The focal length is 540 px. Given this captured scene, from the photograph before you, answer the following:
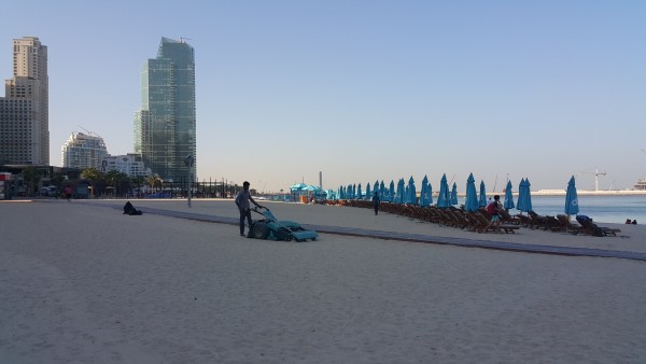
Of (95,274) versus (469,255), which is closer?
(95,274)

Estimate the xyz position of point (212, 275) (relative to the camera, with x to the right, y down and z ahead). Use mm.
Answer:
(-1687, 1424, 8203)

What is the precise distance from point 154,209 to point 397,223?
1442cm

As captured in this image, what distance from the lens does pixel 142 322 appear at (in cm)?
530

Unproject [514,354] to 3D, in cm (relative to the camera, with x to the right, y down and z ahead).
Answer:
(156, 141, 438)

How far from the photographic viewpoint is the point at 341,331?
5.09 metres

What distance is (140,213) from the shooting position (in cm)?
2500

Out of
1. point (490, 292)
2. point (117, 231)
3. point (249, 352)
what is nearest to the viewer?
point (249, 352)

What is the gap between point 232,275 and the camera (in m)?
8.24

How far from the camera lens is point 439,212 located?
70.2ft

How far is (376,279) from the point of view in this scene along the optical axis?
8031 mm

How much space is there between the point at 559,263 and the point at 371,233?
22.1ft

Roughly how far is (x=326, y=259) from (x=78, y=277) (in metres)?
4.45

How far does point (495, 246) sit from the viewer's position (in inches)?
506

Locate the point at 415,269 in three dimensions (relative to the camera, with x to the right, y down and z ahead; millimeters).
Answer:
(1561, 1488, 9102)

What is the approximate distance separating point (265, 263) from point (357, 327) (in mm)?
4581

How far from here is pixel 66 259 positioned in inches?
380

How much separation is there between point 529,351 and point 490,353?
348 mm

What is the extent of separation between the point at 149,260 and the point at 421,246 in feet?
21.5

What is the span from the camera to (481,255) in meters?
11.2

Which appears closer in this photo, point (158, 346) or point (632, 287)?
point (158, 346)

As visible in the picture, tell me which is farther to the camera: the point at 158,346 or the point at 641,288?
the point at 641,288

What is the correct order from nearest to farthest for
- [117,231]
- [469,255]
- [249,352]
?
1. [249,352]
2. [469,255]
3. [117,231]
